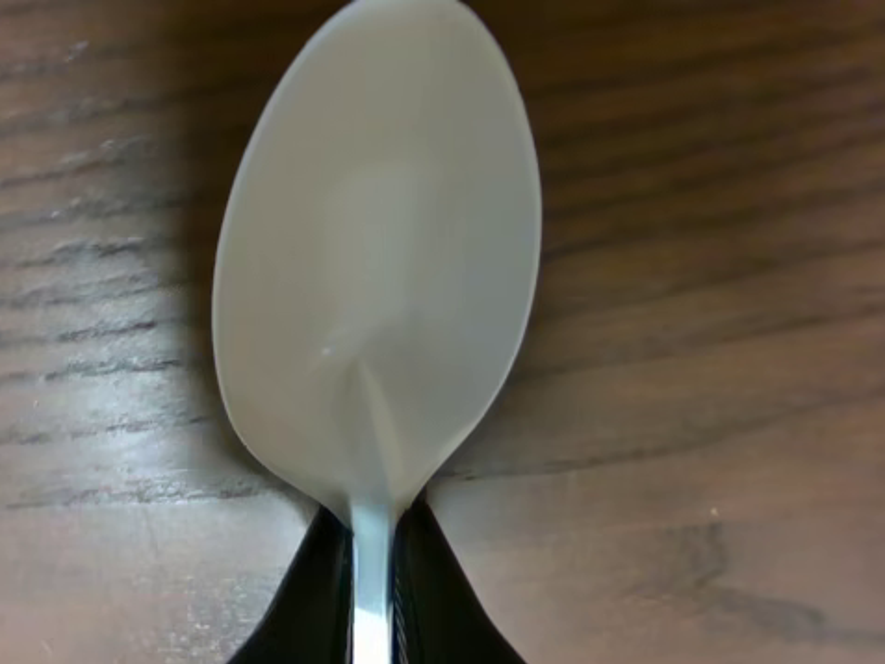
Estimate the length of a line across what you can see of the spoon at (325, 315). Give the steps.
Actual size ≈ 4.1 cm
Opposite edges: (214, 291), (513, 357)
Apparent size = √((513 − 214)² + (357 − 291)²) = 306 px
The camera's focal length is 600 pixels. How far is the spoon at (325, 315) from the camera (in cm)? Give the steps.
Distance from the camera = focal length × actual size / apparent size = 600 × 4.1 / 306 = 8.0 cm
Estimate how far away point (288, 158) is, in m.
0.071
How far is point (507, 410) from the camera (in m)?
0.088
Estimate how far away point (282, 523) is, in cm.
9.6
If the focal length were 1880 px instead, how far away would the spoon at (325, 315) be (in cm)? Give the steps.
Distance from the camera = focal length × actual size / apparent size = 1880 × 4.1 / 306 = 25.2 cm
